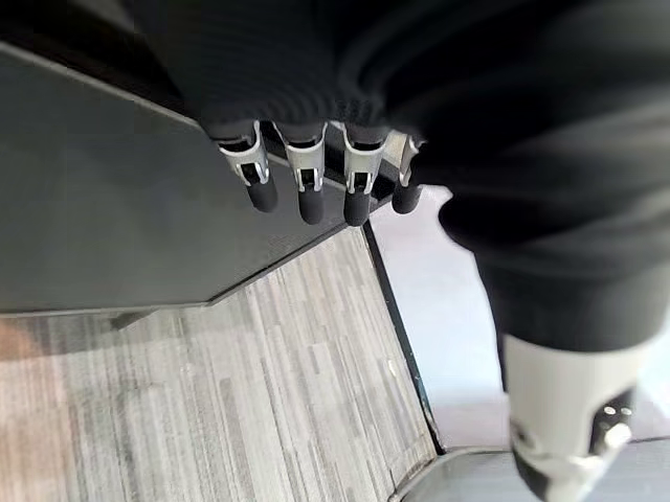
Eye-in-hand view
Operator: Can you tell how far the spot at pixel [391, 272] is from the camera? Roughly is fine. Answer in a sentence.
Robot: From the viewpoint of this photo, the spot at pixel [391, 272] is 1483 mm away.
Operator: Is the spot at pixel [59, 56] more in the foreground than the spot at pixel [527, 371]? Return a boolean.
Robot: false
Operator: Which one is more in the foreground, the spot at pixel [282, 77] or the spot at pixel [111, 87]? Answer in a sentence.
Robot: Of the two, the spot at pixel [282, 77] and the spot at pixel [111, 87], the one nearest the camera is the spot at pixel [282, 77].
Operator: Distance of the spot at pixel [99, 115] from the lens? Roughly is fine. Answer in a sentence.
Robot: From the lens, the spot at pixel [99, 115] is about 152 mm away.
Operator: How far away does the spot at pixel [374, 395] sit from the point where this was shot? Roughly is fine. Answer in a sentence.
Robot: The image puts the spot at pixel [374, 395] at a depth of 1162 mm.
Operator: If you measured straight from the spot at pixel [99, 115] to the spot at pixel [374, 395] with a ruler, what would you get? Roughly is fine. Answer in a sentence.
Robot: Taking depth into account, the spot at pixel [99, 115] and the spot at pixel [374, 395] are 1157 mm apart.
